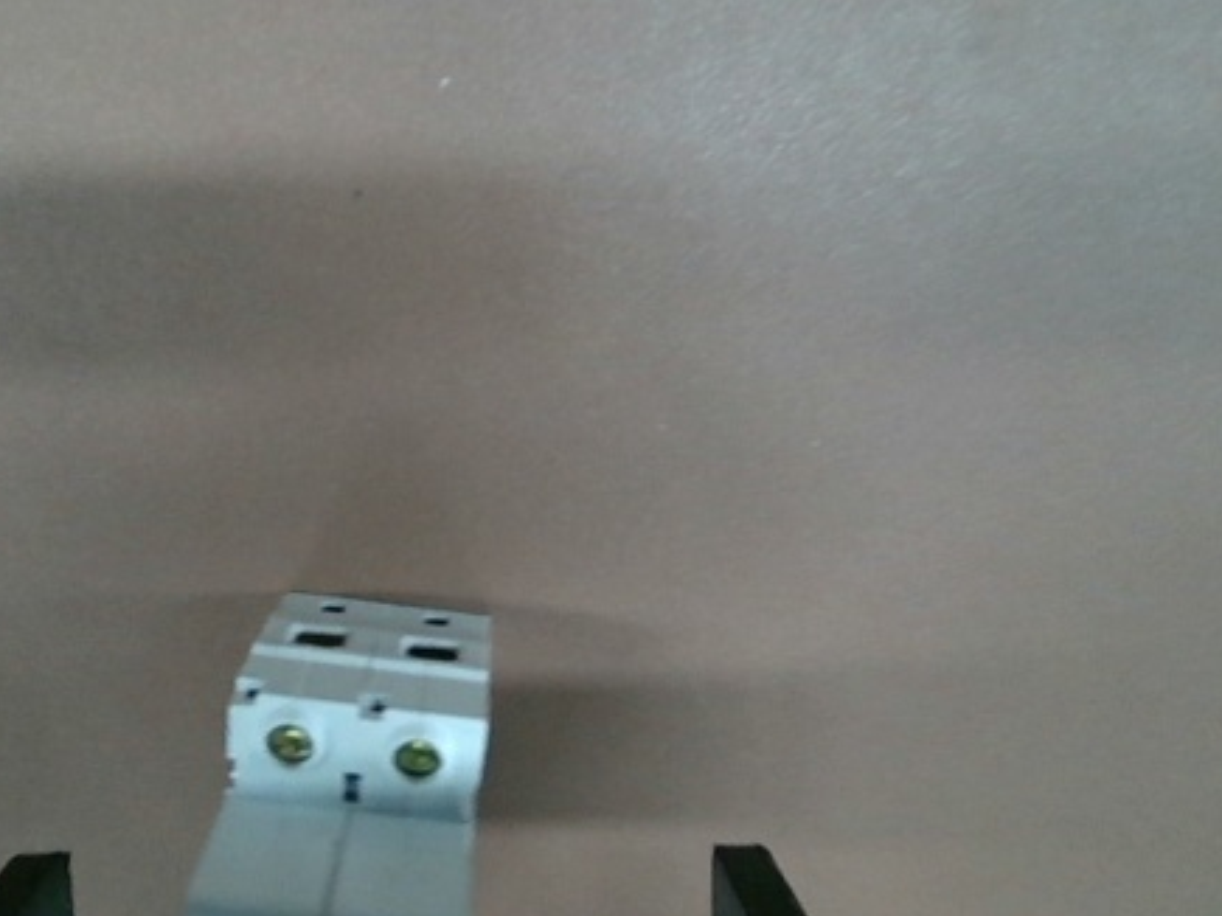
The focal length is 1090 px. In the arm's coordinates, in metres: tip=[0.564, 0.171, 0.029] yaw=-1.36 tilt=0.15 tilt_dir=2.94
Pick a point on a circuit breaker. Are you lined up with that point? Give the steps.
Circuit breaker: at (341, 892)
Going straight down, the gripper lands at: (392, 869)
Gap right in the picture ~ -0.005 m
Gap up in the picture ~ 0.008 m, ignoring height (the point only appears below the landing spot because of the viewpoint)
Picture right, in the arm's axes = (cos(yaw), sin(yaw)) = (cos(-1.36), sin(-1.36)) = (0.209, -0.978)
Picture up, in the arm's axes = (-sin(yaw), cos(yaw)) = (0.978, 0.209)
Move = gap right * picture right + gap up * picture up = -0.005 * (0.209, -0.978) + 0.008 * (0.978, 0.209) = (0.007, 0.007) m
Goal = tip + move = (0.564, 0.171) + (0.007, 0.007) = (0.571, 0.178) m
Distance to move = sqrt(0.007**2 + 0.007**2) = 0.010 m
Lined up (within 0.02 m)? 0.010 < 0.02, so yes
